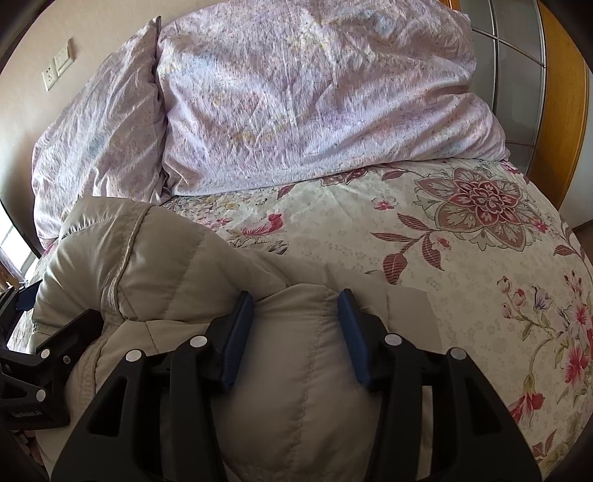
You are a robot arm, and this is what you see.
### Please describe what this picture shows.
Black gripper fingers are positioned at a puffy, quilted beige item on a bed with a floral sheet and pale patterned pillows.

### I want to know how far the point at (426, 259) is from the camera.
17.1 cm

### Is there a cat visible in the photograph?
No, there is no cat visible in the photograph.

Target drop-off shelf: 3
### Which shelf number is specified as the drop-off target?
Shelf 3

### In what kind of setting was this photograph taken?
The photograph was taken indoors at a bed.

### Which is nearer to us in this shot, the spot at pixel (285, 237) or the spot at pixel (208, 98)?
The spot at pixel (285, 237)

